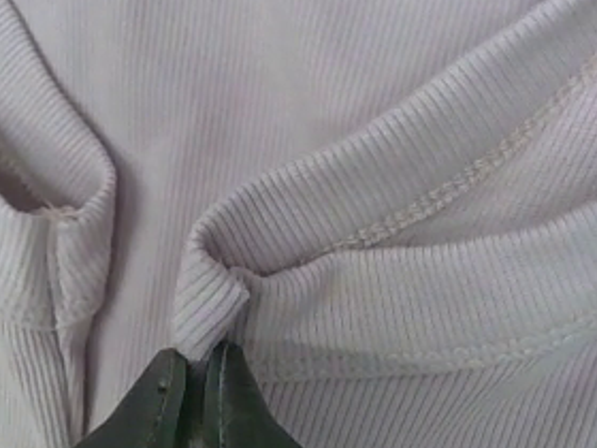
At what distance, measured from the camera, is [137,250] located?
0.183m

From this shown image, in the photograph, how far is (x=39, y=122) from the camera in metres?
0.186

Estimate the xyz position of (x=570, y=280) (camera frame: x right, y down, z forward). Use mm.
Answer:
(48, 10, 154)

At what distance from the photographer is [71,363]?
0.599ft

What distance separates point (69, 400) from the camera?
18.4 centimetres

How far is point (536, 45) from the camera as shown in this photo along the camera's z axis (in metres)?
0.153

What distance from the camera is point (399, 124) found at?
15.6 centimetres

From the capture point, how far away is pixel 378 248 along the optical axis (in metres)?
0.162

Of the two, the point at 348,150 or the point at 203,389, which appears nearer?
the point at 203,389

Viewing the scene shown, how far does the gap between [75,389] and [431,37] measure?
10.6cm

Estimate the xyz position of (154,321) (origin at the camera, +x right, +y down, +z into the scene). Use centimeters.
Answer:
(-3.2, 2.1, 18.2)

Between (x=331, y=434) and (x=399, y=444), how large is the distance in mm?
14

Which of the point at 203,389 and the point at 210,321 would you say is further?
the point at 210,321

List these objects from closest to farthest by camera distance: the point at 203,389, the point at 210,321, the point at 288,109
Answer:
the point at 203,389 < the point at 210,321 < the point at 288,109

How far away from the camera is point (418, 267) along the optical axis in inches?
6.19

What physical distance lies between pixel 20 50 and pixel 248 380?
10.4 cm

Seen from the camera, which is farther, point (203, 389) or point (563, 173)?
point (563, 173)

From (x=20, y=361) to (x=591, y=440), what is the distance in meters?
0.119

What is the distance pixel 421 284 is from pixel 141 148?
2.66 inches

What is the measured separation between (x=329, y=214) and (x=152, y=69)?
2.08 inches

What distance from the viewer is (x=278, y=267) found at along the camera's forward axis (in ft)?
0.539

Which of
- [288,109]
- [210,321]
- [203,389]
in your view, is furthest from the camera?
[288,109]

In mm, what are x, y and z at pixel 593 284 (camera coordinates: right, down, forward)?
(52, 11, 154)
